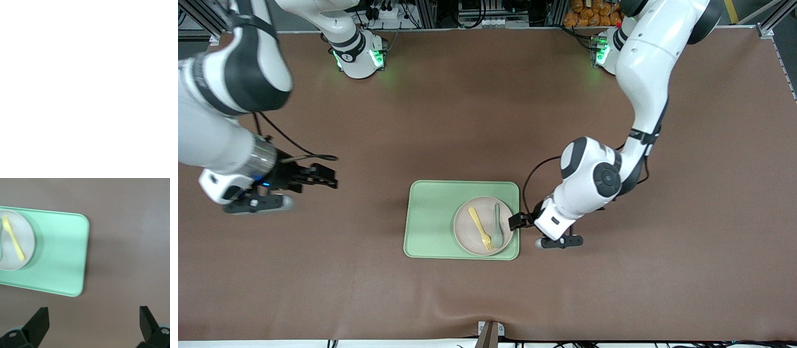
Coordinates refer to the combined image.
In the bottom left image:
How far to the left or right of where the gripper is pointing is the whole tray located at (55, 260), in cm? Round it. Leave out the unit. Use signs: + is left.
15

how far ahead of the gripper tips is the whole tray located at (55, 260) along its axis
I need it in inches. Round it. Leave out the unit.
14

